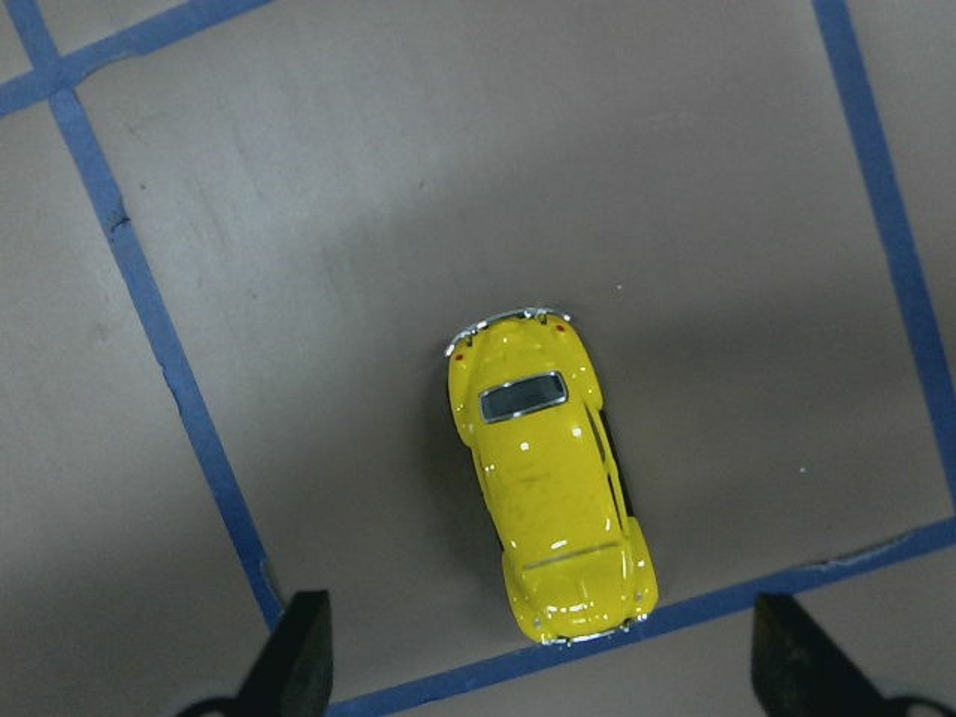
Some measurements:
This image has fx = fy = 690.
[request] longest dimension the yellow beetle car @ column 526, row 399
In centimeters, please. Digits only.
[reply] 10.6
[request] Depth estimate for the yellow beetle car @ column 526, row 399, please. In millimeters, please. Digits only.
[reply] 202
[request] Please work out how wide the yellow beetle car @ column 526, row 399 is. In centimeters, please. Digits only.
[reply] 4.0
